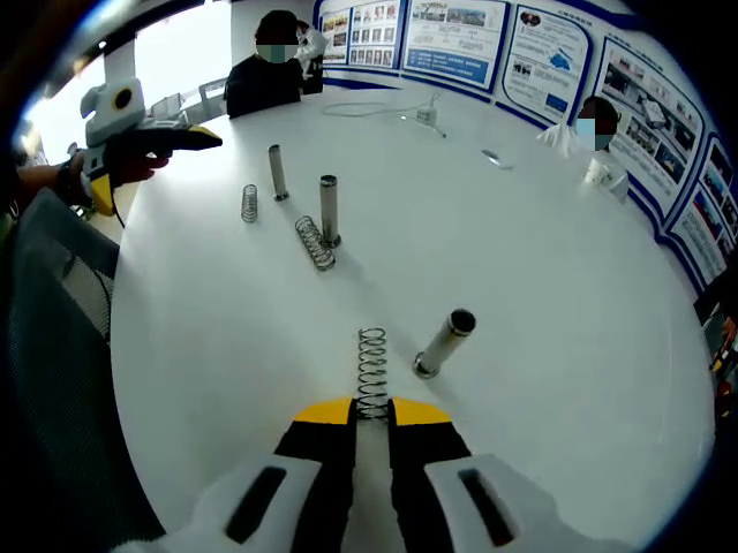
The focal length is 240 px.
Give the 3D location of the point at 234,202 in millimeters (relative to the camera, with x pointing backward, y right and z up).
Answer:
(-222, -150, 89)

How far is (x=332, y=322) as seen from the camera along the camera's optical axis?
150mm

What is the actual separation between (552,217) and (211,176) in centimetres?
48.4

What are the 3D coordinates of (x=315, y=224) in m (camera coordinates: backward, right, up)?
(-0.202, -0.050, 0.052)

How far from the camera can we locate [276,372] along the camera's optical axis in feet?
0.414

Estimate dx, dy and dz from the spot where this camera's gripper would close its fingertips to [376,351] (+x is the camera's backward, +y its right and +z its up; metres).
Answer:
(-0.014, -0.002, 0.022)

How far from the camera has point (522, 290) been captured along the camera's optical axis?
178 mm

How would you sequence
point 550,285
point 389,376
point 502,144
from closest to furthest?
point 389,376, point 550,285, point 502,144

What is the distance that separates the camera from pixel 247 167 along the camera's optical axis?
273 mm

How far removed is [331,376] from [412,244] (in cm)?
12.2

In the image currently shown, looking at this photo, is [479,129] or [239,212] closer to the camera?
[239,212]

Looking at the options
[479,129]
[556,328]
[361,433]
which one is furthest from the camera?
[479,129]

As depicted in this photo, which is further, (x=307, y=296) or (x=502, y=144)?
(x=502, y=144)

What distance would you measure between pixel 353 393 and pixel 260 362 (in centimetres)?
5.8

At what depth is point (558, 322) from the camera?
0.161 m

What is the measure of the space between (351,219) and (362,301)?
87mm

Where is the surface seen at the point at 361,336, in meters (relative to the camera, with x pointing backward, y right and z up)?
(-0.145, -0.007, -0.032)

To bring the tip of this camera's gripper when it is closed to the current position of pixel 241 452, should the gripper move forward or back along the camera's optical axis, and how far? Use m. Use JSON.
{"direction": "back", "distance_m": 0.031}

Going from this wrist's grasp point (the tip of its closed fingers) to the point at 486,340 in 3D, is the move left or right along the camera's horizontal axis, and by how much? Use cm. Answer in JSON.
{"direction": "right", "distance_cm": 7.2}

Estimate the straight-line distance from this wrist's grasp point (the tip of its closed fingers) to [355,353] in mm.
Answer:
29

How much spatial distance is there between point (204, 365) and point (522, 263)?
270mm

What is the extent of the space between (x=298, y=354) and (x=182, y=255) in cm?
15.3

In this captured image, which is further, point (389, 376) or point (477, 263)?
point (477, 263)

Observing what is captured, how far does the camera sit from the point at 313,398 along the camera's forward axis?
0.120 metres

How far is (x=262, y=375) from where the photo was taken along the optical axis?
0.124 metres

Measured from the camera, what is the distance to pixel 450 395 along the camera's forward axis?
12.6 cm

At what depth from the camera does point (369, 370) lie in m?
0.133
